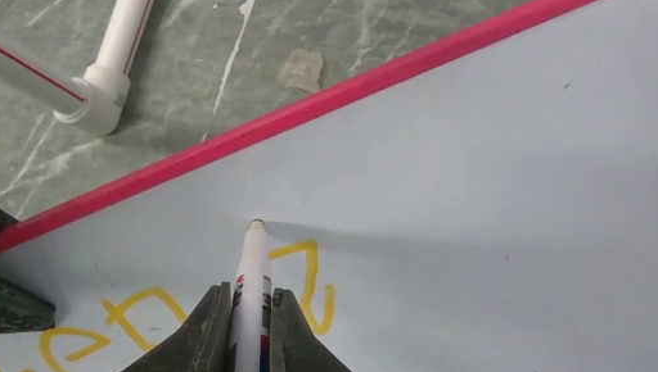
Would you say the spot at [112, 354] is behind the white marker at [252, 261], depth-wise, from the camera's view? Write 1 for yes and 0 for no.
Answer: 1
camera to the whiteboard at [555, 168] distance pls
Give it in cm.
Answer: 18.5 cm.
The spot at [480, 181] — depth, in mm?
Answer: 185 mm.
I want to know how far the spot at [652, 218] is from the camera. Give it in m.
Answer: 0.196 m.
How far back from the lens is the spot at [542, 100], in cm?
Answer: 17.5 cm.
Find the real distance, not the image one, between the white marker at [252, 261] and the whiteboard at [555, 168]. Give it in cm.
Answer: 10.2 cm.
